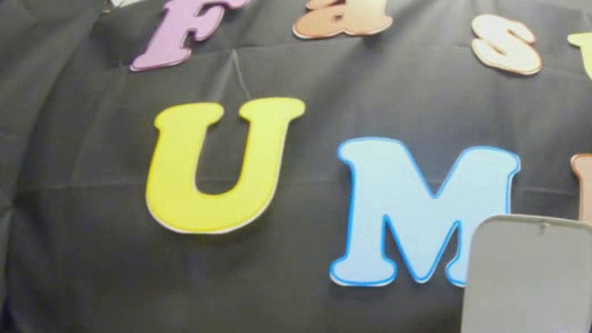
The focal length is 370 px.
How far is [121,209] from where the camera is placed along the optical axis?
80.1 cm

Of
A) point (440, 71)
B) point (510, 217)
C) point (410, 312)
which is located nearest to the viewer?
point (510, 217)

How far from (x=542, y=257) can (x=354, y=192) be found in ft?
1.320

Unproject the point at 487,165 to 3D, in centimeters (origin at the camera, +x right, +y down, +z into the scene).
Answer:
(40.0, -2.0, 69.9)

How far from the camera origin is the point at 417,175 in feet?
2.355

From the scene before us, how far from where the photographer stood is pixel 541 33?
864 mm

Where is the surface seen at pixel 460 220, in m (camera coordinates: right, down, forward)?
(0.330, 0.116, 0.667)

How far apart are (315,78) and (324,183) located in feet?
0.998

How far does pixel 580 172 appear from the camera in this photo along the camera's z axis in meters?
0.682

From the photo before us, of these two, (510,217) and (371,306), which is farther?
(371,306)

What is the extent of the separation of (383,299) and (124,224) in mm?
620

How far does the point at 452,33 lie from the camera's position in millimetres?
867

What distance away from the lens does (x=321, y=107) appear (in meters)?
0.823

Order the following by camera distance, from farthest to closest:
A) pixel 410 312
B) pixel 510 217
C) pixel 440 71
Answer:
pixel 440 71 → pixel 410 312 → pixel 510 217

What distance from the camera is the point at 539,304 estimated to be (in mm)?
372

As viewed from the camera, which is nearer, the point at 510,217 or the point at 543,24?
the point at 510,217

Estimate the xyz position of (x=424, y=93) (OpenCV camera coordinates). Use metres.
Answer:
(0.279, -0.206, 0.801)

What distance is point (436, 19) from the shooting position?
0.894 metres

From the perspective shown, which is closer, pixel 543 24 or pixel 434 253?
pixel 434 253

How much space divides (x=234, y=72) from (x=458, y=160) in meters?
0.593

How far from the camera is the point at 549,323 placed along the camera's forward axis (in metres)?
0.359

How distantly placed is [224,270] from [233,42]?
665mm

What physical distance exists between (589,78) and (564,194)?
1.483 ft
